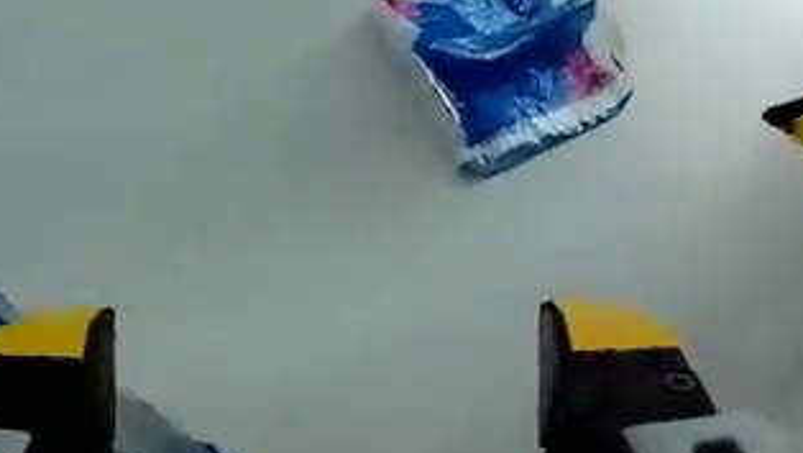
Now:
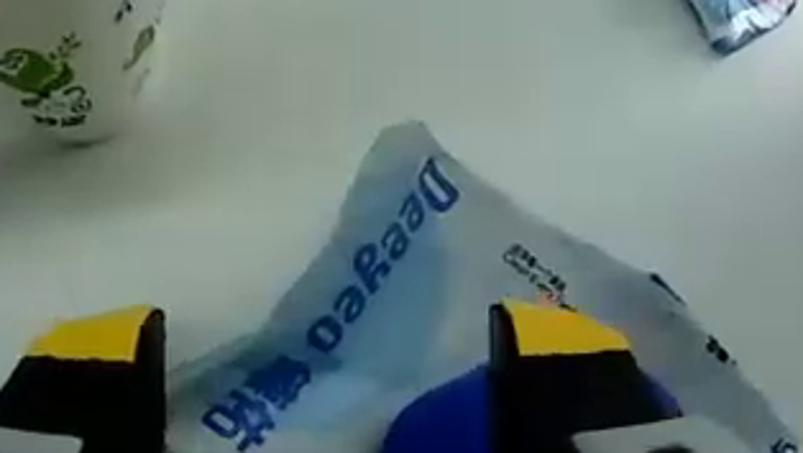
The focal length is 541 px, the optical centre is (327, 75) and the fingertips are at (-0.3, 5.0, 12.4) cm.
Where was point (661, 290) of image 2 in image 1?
out of view
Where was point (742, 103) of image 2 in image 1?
[495, 235]
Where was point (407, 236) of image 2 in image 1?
out of view
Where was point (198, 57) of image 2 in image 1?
out of view
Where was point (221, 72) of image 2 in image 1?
out of view
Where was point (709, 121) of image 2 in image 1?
[424, 263]
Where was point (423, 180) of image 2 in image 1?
out of view
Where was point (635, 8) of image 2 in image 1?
[369, 133]
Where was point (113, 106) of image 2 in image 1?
out of view
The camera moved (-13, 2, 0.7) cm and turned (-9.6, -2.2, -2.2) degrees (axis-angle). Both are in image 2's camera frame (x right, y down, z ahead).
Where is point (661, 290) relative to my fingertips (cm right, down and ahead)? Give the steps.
Same point in image 1: out of view, so can't triangulate
Estimated depth ≈ 13.3 cm
Right of the camera ≈ 10.2 cm
Down from the camera ≈ 6.6 cm
From the fingertips = (right, down, depth) − fingertips = (10.2, 6.6, 13.3) − (-0.3, 5.0, 12.4) = (10.5, 1.6, 0.9) cm
Would the fingertips close on that exact spot? no
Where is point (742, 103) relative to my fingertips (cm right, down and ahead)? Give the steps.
Same point in image 1: (495, 235)
Lens distortion: too large to triangulate
Estimated depth ≈ 21.0 cm
Right of the camera ≈ 20.6 cm
Down from the camera ≈ 1.4 cm
From the fingertips = (right, down, depth) − fingertips = (20.6, 1.4, 21.0) − (-0.3, 5.0, 12.4) = (20.9, -3.6, 8.6) cm
Would the fingertips close on that exact spot? no
